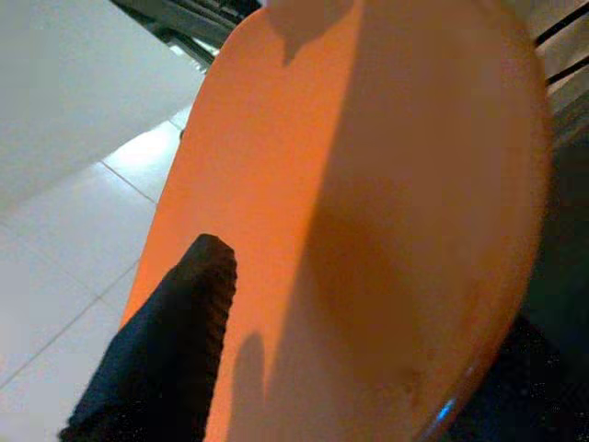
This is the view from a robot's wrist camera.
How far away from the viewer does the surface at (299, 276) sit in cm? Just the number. 12.9
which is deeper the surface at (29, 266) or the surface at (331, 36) surface at (29, 266)
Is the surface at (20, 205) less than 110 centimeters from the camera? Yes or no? yes
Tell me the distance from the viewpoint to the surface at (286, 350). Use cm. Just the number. 12.0
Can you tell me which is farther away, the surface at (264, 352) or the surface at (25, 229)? surface at (25, 229)
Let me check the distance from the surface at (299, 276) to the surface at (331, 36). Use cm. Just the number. 9.8
